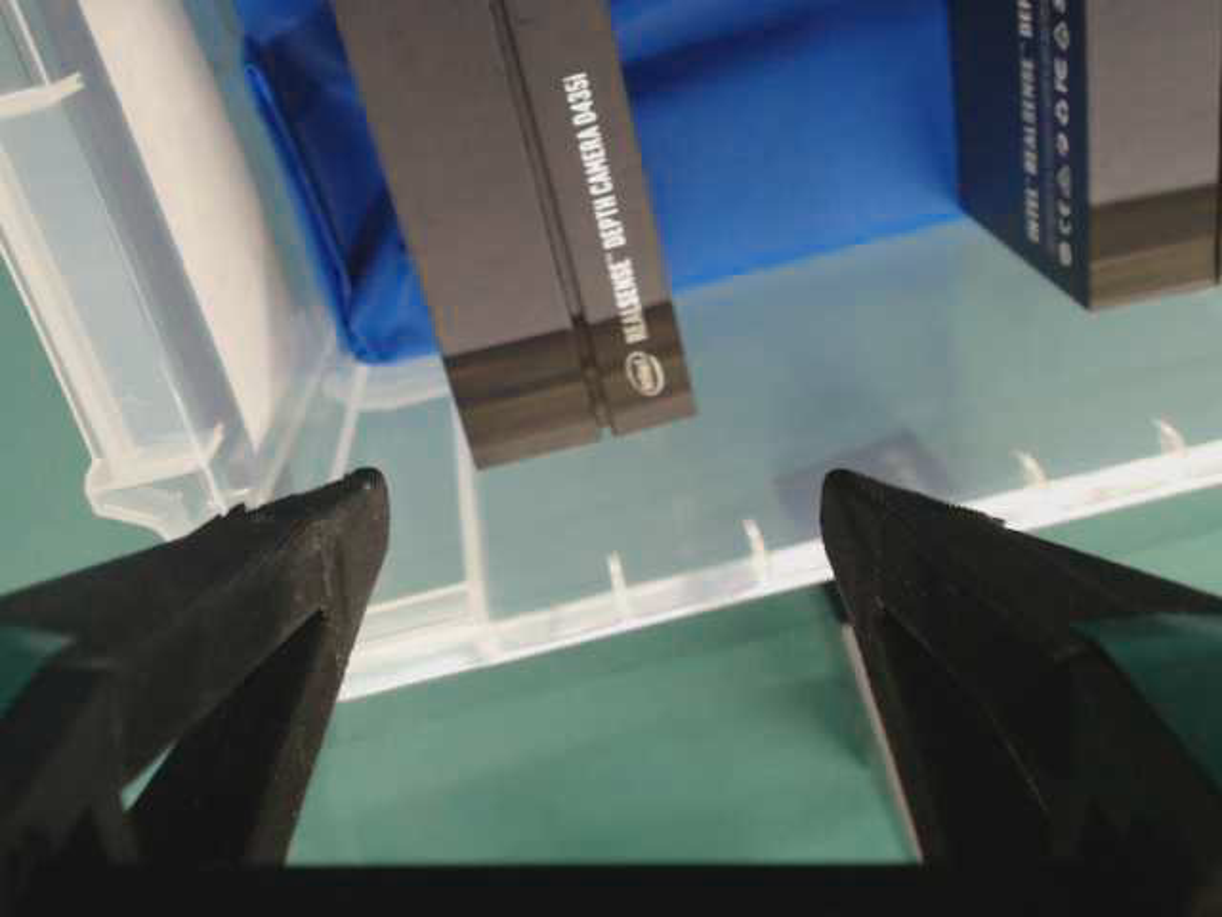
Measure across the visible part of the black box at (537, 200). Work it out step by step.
True size ≈ 5.2 cm
Opposite edges: (408, 236), (642, 172)
Size in the image = sqrt((642 - 408)^2 + (236 - 172)^2) = 243 px
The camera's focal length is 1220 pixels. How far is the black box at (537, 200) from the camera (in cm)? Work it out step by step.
Distance from the camera = focal length * true size / size in the image = 1220 * 5.2 / 243 = 26.1 cm
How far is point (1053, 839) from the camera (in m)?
0.10
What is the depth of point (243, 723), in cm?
13.5
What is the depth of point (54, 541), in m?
0.41
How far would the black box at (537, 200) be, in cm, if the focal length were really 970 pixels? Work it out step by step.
Distance from the camera = focal length * true size / size in the image = 970 * 5.2 / 243 = 20.8 cm
